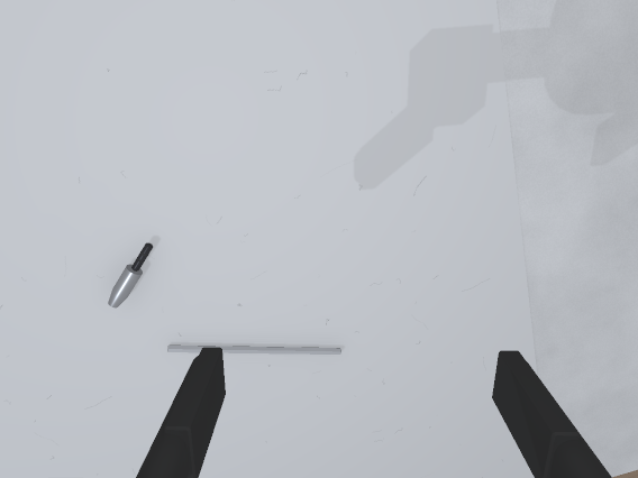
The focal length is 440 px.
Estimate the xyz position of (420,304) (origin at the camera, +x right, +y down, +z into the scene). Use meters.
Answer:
(0.051, 0.033, 0.225)

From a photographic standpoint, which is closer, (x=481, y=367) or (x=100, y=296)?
(x=100, y=296)

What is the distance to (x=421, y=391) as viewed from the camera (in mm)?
245

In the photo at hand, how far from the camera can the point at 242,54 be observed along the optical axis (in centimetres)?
17.3

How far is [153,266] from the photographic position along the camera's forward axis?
19.9cm

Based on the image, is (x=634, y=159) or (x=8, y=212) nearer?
(x=8, y=212)

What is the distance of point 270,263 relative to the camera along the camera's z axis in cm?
20.6

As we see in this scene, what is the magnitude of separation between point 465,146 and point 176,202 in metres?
0.130

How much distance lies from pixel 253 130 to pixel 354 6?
0.063 m

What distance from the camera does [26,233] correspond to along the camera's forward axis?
0.613 ft

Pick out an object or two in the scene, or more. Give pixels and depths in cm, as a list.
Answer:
- plug [128, 278]: 19.2 cm

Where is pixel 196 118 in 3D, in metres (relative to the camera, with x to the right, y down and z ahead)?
(-0.050, -0.049, 0.179)

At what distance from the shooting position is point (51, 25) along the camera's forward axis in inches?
6.35

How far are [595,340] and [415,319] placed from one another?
109 mm

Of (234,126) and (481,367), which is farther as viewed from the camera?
(481,367)

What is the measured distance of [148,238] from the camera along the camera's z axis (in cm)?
19.5

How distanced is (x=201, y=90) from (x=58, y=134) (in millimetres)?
59

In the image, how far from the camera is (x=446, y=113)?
19.2 centimetres
